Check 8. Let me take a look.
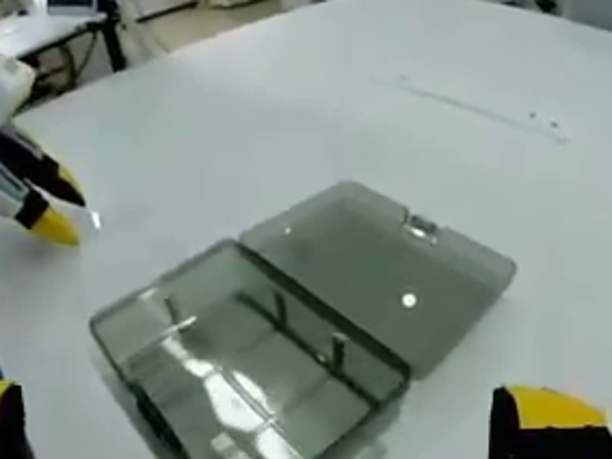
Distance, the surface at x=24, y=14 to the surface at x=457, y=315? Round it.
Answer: 298 centimetres.
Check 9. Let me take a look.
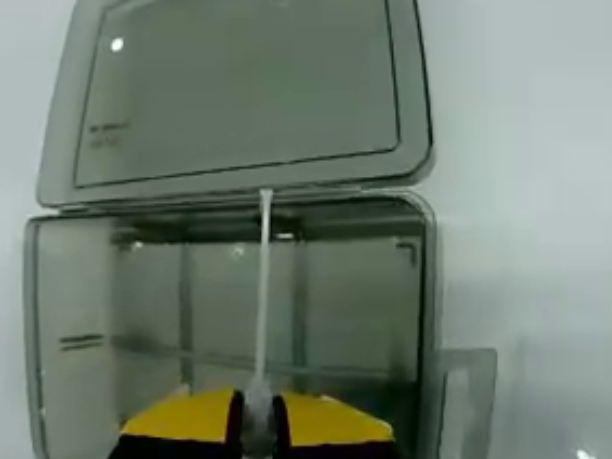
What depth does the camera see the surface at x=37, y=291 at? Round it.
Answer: 17 centimetres.
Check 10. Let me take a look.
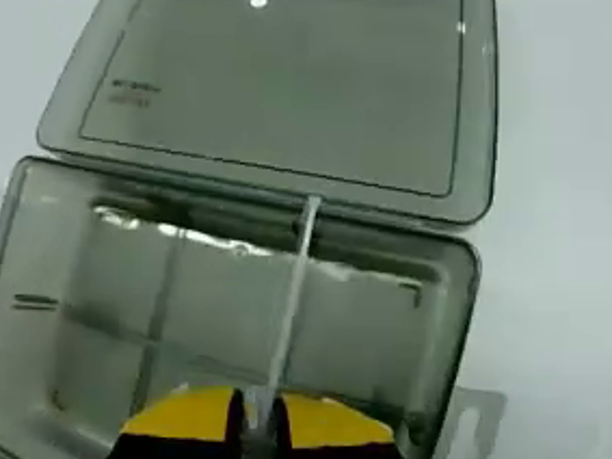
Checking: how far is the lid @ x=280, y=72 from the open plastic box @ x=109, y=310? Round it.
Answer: 12 centimetres.
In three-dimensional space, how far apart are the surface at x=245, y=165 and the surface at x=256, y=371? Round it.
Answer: 8 centimetres.
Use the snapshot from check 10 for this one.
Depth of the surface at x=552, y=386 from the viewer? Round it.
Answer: 15 centimetres.
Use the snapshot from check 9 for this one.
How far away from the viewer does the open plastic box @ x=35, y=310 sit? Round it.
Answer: 17 centimetres.
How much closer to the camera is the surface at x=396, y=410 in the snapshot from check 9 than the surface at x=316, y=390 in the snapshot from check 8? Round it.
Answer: 12 centimetres.
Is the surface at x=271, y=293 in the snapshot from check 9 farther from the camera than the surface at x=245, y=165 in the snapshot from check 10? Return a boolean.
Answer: True
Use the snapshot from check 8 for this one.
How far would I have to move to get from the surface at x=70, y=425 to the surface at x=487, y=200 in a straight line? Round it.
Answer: 38 centimetres.
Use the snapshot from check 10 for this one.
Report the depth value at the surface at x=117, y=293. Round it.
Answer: 18 centimetres.
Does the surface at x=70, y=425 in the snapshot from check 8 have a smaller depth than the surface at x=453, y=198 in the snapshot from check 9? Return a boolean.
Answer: False
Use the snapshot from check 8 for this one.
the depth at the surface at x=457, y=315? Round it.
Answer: 27 centimetres.
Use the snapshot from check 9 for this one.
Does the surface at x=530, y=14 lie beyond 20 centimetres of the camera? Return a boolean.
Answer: False
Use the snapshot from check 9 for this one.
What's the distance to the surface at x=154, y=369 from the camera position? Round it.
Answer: 19 centimetres.
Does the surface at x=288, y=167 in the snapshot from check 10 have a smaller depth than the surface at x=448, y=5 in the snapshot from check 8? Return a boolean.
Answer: True
